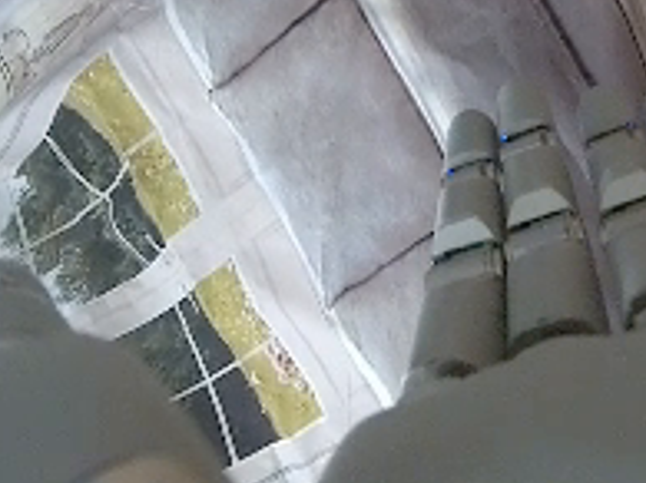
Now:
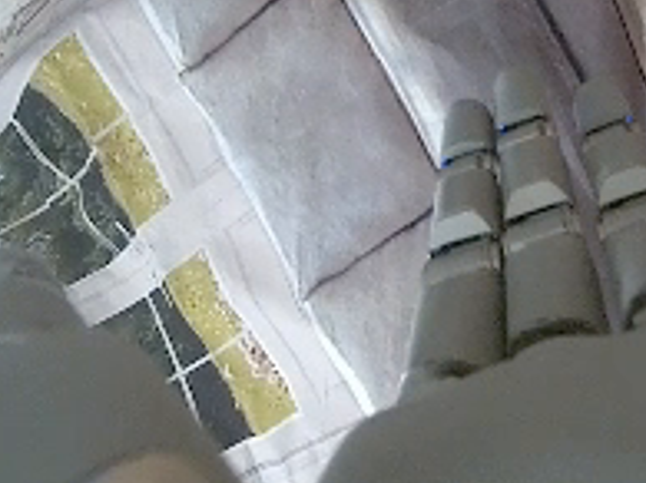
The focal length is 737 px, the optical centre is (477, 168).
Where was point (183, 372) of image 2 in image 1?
[211, 378]
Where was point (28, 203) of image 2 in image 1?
[59, 216]
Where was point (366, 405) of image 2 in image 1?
[389, 407]
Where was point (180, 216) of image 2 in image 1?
[209, 227]
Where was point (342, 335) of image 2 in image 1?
[367, 341]
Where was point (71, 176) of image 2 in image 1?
[102, 190]
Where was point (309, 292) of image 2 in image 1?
[334, 300]
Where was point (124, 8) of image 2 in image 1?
[154, 28]
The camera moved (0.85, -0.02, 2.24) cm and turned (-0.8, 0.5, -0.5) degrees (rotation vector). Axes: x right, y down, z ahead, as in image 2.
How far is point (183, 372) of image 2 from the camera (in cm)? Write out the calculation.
Match in image 1: (211, 378)
Lens distortion: small, but non-square pixels can throw off triangulation
Estimated depth: about 65.9 cm
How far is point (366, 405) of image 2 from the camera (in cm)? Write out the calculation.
Match in image 1: (389, 407)
Lens distortion: small, but non-square pixels can throw off triangulation
Estimated depth: about 55.9 cm
